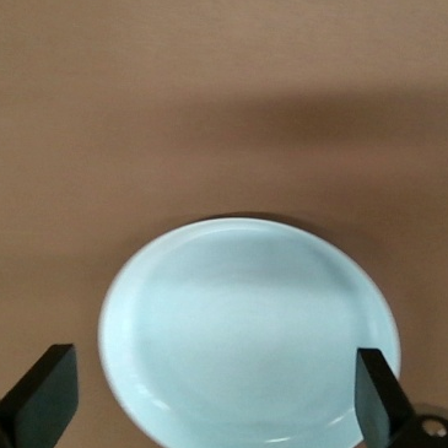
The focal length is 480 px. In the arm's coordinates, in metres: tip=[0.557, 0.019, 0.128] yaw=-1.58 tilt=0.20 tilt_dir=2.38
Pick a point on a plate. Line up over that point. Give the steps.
Plate: pixel (249, 340)
Going straight down, the gripper lands at: (259, 235)
Offset right in the image ~ -0.007 m
Offset up in the image ~ -0.073 m
Image right, in the arm's axes = (cos(yaw), sin(yaw)) = (cos(-1.58), sin(-1.58)) = (-0.009, -1.000)
Image up, in the arm's axes = (-sin(yaw), cos(yaw)) = (1.000, -0.009)
Move = offset right * image right + offset up * image up = -0.007 * (-0.009, -1.000) + (-0.073) * (1.000, -0.009) = (-0.073, 0.008) m
New position = tip + move = (0.557, 0.019) + (-0.073, 0.008) = (0.484, 0.027) m
Distance to move = sqrt((-0.073)**2 + 0.008**2) = 0.073 m
Lined up before moving (within 0.02 m)? 0.073 >= 0.02, so no
